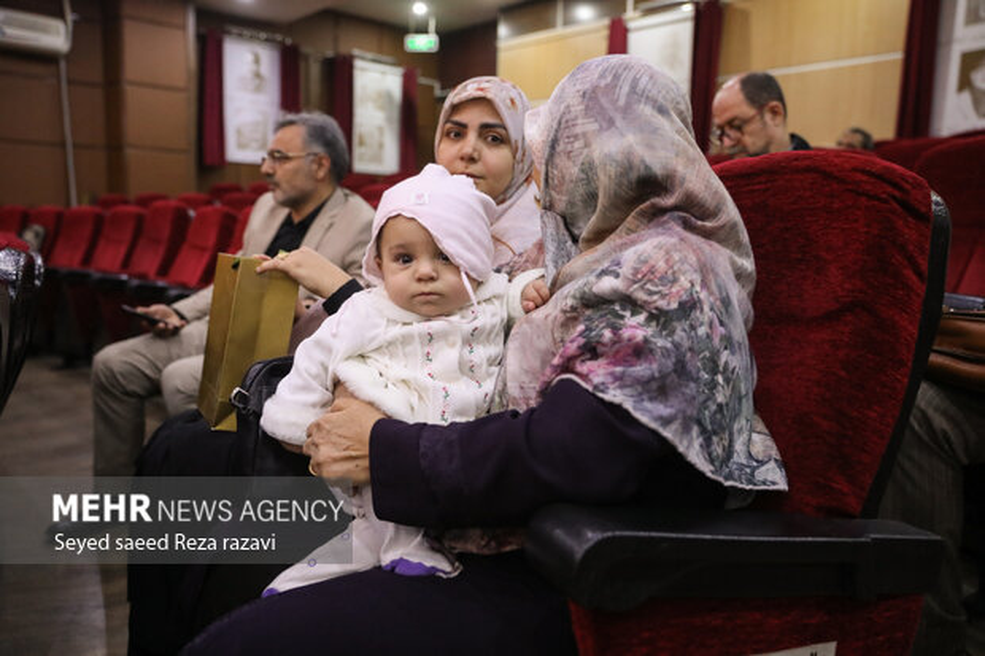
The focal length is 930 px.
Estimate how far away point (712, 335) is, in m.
0.979
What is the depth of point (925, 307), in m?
1.013
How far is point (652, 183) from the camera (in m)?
1.024
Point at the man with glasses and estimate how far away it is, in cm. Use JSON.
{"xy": [185, 320], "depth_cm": 225.5}
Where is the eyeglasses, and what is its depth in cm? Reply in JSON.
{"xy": [285, 156], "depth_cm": 221.0}
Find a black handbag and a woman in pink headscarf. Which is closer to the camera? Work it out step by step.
Black handbag: pixel (250, 429), depth ~ 135.1 cm
Woman in pink headscarf: pixel (471, 156), depth ~ 163.8 cm
Comparison: 135.1 < 163.8
Closer: black handbag
